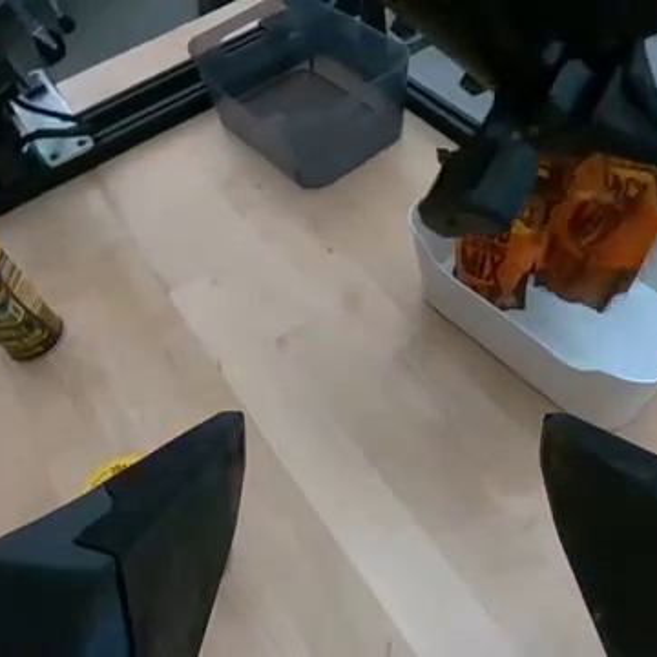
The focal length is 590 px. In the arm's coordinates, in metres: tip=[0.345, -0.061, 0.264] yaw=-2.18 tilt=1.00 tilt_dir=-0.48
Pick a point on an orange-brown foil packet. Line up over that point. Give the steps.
Orange-brown foil packet: pixel (581, 218)
Going straight down, the gripper lands at: (449, 645)
Offset right in the image ≈ 0.103 m
Offset up in the image ≈ 0.212 m
Image right, in the arm's axes = (cos(yaw), sin(yaw)) = (cos(-2.18), sin(-2.18)) = (-0.572, -0.820)
Image up, in the arm's axes = (-sin(yaw), cos(yaw)) = (0.820, -0.572)
Move = offset right × image right + offset up × image up = 0.103 × (-0.572, -0.820) + 0.212 × (0.820, -0.572) = (0.115, -0.206) m
Goal = tip + move = (0.345, -0.061) + (0.115, -0.206) = (0.460, -0.267) m
Distance to move = √(0.115² + (-0.206)²) = 0.236 m
Lined up already (within 0.02 m)? 0.236 ≥ 0.02, so no
